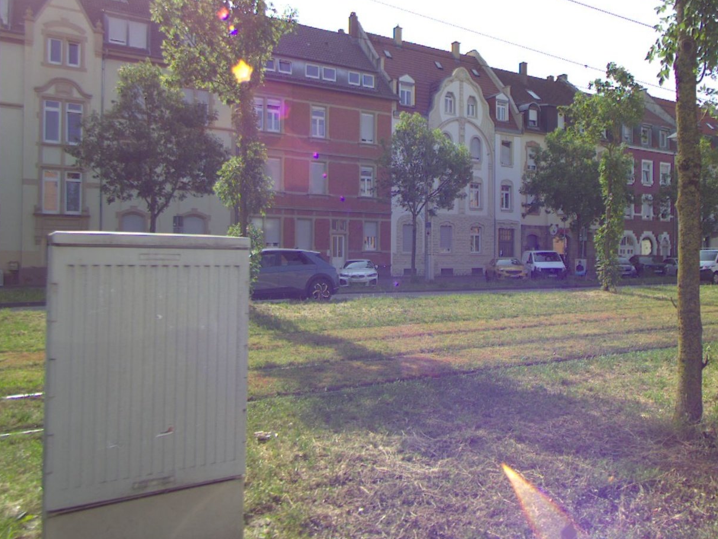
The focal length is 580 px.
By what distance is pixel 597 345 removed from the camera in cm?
915

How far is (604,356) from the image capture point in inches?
311

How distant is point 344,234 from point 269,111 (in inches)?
351

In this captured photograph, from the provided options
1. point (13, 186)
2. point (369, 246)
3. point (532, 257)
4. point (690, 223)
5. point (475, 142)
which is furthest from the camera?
point (475, 142)

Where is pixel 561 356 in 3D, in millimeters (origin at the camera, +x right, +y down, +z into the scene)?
(2833, 1168, 8156)

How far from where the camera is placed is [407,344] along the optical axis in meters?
9.19

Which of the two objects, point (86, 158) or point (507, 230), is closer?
point (86, 158)

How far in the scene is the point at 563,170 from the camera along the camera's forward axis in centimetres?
3493

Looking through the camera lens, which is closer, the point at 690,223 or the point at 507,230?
the point at 690,223

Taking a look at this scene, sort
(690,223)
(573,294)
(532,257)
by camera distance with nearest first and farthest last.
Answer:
(690,223), (573,294), (532,257)

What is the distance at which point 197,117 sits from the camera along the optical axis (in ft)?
81.5

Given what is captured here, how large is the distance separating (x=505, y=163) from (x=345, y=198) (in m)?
14.7

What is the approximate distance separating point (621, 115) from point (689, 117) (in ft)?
58.1

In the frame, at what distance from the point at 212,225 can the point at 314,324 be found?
24.2 meters

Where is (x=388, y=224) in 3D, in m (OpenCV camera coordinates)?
(2.05, -3.00, 40.28)

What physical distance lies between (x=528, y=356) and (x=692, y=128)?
4644mm

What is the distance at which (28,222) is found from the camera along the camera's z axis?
29.6 metres

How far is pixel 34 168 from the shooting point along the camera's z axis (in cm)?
2961

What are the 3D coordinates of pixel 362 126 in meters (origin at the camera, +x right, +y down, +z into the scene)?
(0.22, -9.33, 39.17)

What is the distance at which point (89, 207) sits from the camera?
30.9 meters

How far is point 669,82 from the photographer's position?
423 cm

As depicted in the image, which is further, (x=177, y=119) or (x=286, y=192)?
(x=286, y=192)

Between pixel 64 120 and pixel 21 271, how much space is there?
7.78 metres
